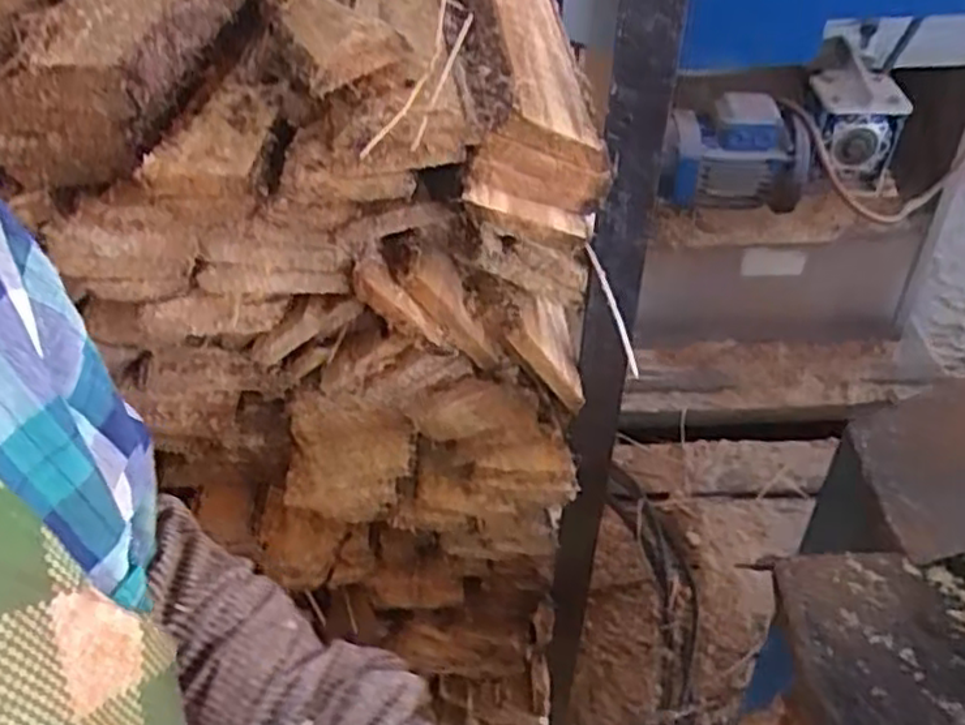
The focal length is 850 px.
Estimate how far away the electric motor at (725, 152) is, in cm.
129.3
